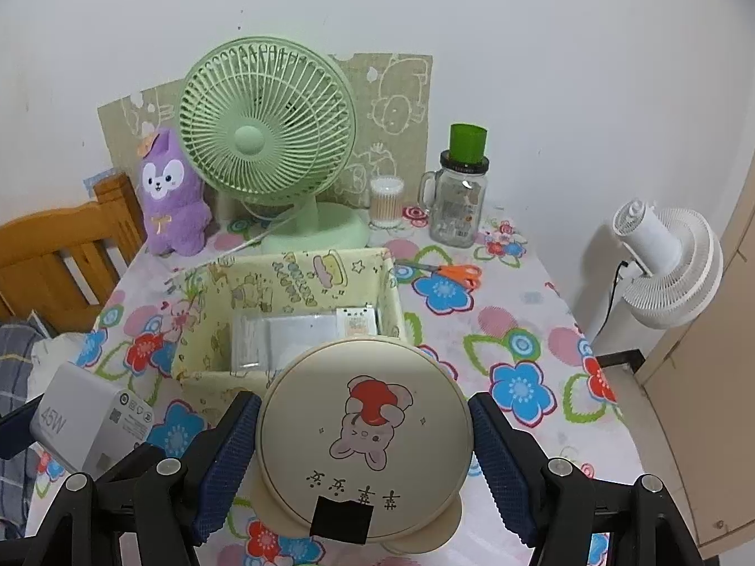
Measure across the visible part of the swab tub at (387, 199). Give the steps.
Physical size ≈ 8.7 cm
Opposite edges: (386, 228), (387, 176)
Apparent size = √((387 - 386)² + (228 - 176)²) = 52 px
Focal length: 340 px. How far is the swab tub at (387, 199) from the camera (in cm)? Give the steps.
Depth = focal length · physical size / apparent size = 340 · 8.7 / 52 = 56.9 cm
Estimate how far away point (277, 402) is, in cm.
11.2
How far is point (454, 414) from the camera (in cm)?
11.0
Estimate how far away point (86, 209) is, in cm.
50.2
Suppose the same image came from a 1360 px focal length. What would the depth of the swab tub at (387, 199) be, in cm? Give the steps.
Depth = focal length · physical size / apparent size = 1360 · 8.7 / 52 = 227.5 cm
